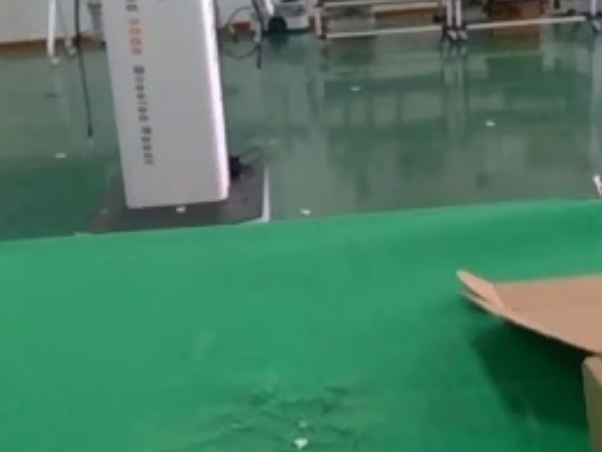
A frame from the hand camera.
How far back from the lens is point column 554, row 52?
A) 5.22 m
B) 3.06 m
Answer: A
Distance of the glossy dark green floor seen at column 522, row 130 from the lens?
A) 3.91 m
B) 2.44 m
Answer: A
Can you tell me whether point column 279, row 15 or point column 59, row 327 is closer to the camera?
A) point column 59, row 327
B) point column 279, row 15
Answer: A
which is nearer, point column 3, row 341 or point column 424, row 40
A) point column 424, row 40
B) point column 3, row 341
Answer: B
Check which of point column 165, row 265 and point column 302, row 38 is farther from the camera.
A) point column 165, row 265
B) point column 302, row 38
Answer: B
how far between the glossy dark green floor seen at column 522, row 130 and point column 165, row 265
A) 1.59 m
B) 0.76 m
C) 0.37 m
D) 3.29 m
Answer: D
